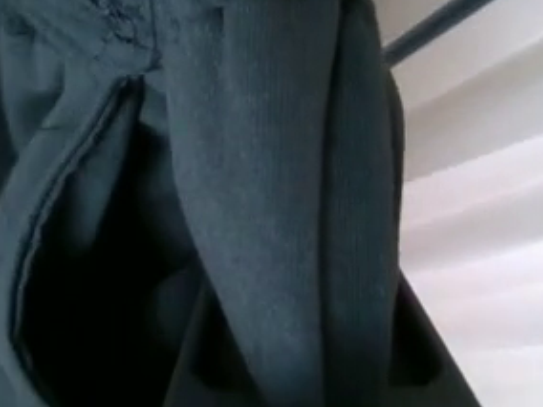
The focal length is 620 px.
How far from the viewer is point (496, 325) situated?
122.7 centimetres

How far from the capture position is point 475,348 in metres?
1.306

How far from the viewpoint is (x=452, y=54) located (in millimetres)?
1013

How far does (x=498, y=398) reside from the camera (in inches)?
52.35

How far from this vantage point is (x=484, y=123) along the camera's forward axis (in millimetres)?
1029

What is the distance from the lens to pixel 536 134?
0.974m

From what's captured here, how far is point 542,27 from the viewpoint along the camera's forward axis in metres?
0.893

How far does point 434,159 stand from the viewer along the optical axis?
3.749 ft

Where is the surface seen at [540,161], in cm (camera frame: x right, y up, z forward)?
(42.0, 6.6, 99.0)

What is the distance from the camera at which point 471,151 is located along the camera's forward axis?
3.522 feet
